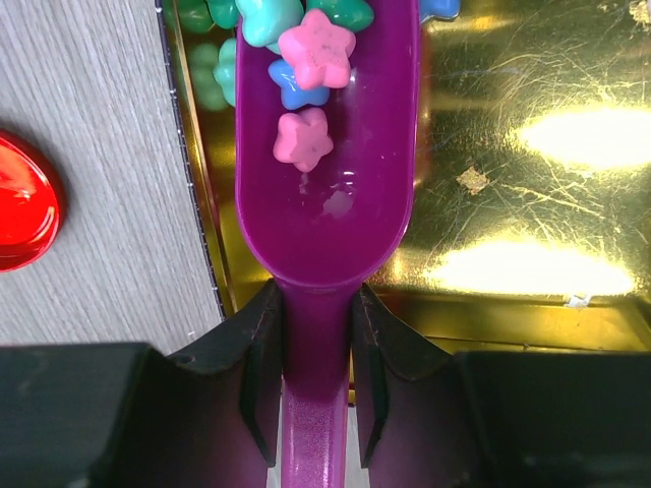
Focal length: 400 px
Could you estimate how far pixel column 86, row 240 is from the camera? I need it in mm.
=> 189
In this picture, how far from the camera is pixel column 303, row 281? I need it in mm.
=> 118
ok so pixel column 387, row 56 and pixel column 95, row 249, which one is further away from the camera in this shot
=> pixel column 95, row 249
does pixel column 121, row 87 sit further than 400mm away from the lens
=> nope
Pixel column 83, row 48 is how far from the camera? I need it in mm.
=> 158
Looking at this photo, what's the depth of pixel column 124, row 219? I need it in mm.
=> 188
